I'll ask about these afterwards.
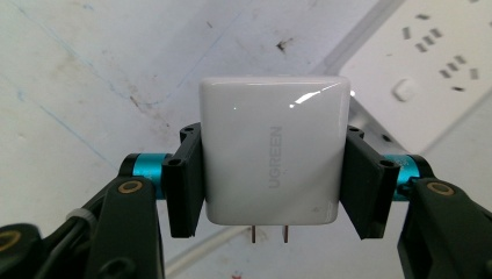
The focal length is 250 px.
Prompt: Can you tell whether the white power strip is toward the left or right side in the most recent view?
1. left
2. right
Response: 2

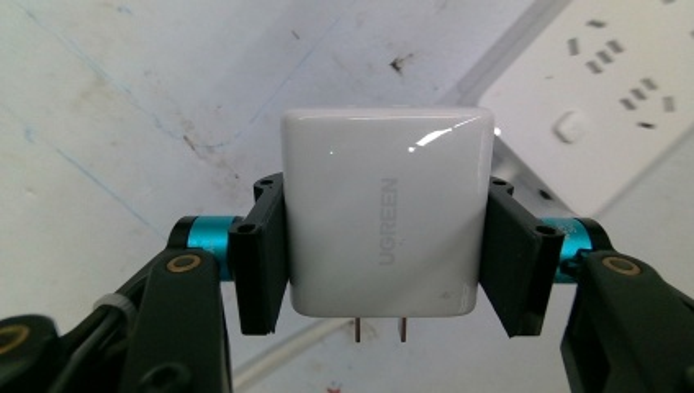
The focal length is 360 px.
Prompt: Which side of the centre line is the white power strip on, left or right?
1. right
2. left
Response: 1

